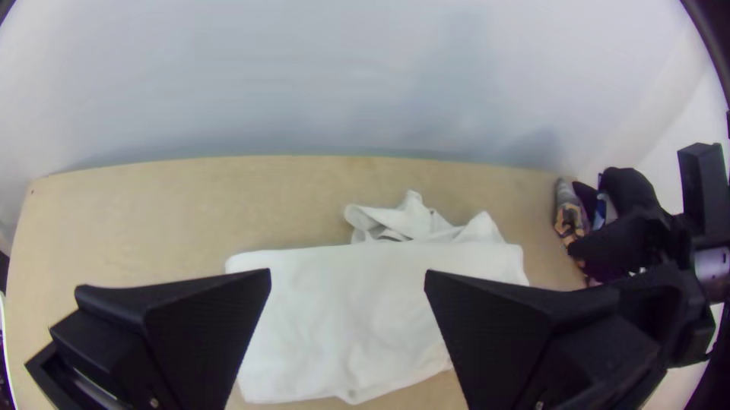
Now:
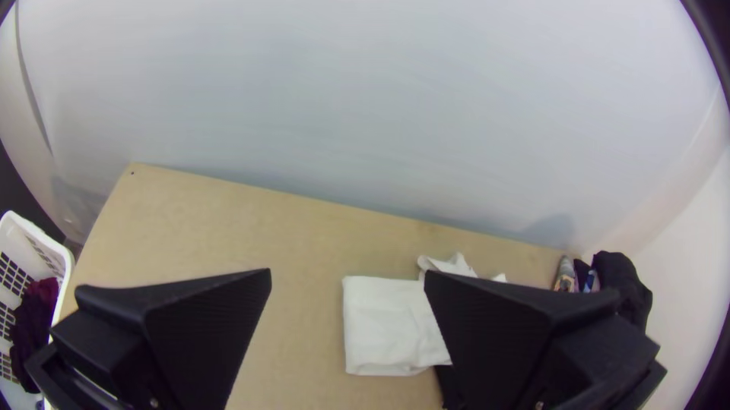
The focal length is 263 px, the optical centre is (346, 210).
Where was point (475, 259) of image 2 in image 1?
[439, 197]
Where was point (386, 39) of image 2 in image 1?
out of view
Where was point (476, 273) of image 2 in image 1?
[445, 217]
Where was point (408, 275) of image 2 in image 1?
[332, 237]
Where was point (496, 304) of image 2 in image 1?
on the gripper
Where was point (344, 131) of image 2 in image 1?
[199, 58]
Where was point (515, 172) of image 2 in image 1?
[474, 69]
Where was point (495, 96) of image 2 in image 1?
out of view
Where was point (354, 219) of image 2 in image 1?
[249, 173]
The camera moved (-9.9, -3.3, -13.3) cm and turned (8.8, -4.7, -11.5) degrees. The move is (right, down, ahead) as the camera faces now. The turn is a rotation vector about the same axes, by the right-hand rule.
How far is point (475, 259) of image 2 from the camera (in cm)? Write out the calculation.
In image 1: (439, 197)
Lens distortion: too large to triangulate
Estimated depth ≈ 46.2 cm
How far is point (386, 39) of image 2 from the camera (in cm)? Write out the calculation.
In image 1: out of view, so can't triangulate
Estimated depth ≈ 26.3 cm
